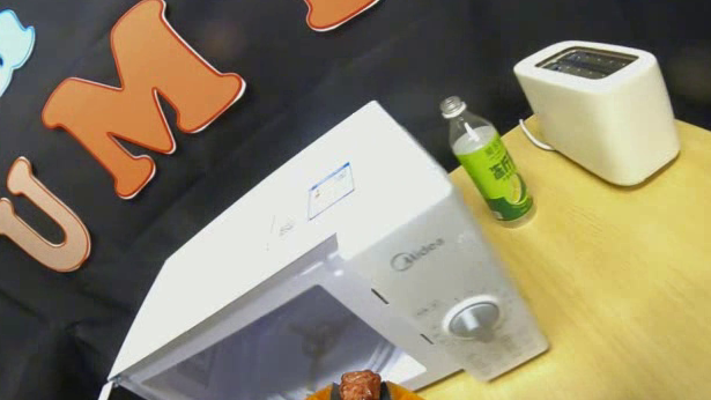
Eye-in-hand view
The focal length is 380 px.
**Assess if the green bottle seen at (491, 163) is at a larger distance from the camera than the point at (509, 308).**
yes

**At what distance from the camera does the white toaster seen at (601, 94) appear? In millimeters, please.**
Close to 305 mm.

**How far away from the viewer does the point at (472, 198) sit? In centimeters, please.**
56.6 cm or so.

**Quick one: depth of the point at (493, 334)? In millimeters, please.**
That's 248 mm.

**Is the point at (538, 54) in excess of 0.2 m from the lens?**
yes

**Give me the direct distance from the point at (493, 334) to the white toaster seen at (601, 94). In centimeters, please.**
29.3 cm or so.

